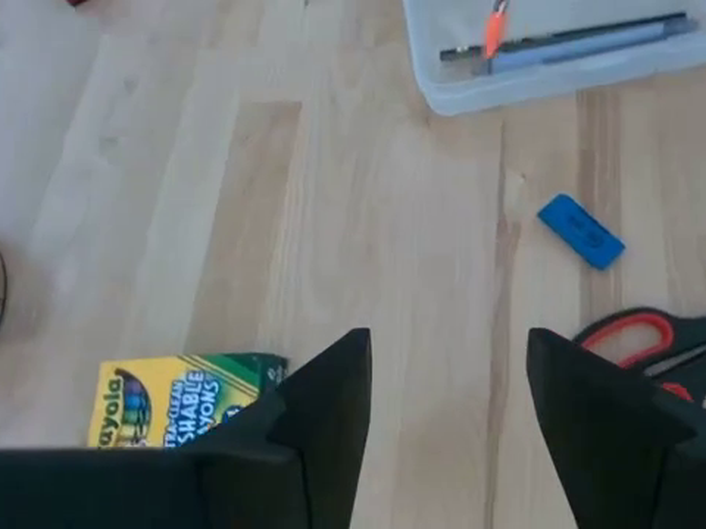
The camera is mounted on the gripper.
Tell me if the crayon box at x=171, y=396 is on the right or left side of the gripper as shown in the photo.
left

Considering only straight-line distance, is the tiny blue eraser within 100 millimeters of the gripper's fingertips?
no

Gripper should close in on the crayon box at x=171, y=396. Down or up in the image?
down

